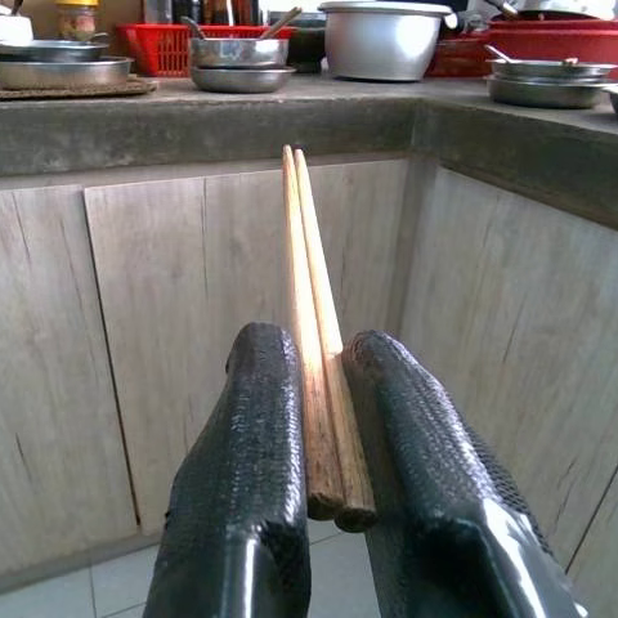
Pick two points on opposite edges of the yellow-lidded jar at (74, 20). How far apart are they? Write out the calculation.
True size: about 6.6 cm
Endpoints: (58, 20), (95, 20)
Size in pixels = 95 - 58 = 37 px
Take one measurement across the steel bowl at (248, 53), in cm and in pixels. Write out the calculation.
True size: about 13.6 cm
Endpoints: (189, 53), (286, 53)
Size in pixels = 286 - 189 = 97 px
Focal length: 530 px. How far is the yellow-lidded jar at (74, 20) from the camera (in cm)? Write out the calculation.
Depth = focal length * true size / size in pixels = 530 * 6.6 / 37 = 94.5 cm
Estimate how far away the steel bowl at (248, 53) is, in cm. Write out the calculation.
Depth = focal length * true size / size in pixels = 530 * 13.6 / 97 = 74.3 cm
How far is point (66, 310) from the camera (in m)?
0.708
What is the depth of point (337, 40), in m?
0.948
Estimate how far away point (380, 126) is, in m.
0.757
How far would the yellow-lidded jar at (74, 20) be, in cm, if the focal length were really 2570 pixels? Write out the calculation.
Depth = focal length * true size / size in pixels = 2570 * 6.6 / 37 = 458.4 cm
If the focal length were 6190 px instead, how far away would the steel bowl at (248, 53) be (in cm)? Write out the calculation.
Depth = focal length * true size / size in pixels = 6190 * 13.6 / 97 = 867.9 cm
